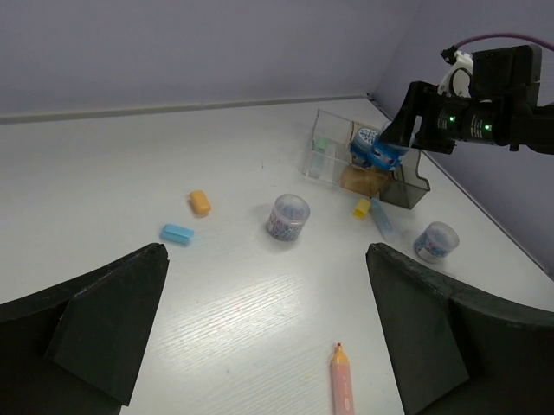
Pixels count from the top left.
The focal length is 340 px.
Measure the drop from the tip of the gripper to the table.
About 0.30m.

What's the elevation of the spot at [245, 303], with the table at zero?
About 0.00m.

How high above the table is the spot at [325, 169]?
About 0.03m.

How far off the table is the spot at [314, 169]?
About 0.02m.

